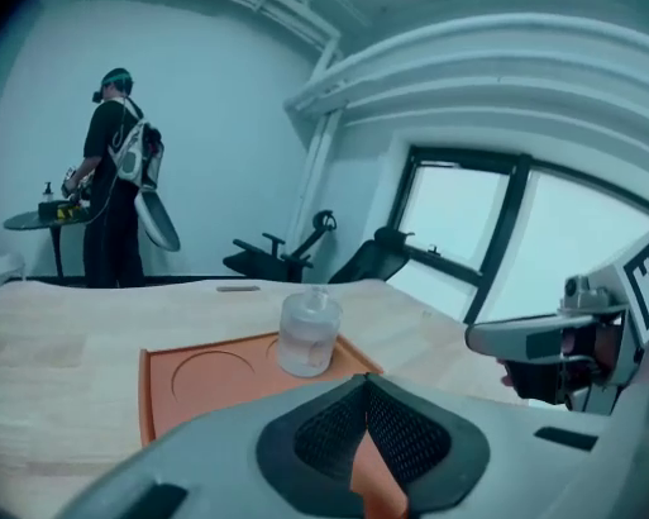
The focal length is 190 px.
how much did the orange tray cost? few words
Can't tell from the photo.

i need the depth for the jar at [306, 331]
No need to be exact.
0.18m

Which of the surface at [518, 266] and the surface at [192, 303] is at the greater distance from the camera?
the surface at [518, 266]

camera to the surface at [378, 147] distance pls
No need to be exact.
1.42m

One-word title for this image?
Workspace

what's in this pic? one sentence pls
A gripper's-eye view of a wooden table with a clear container on an orange tray, with someone wearing a backpack-like rig at a small round table behind it, plus office chairs and a window.

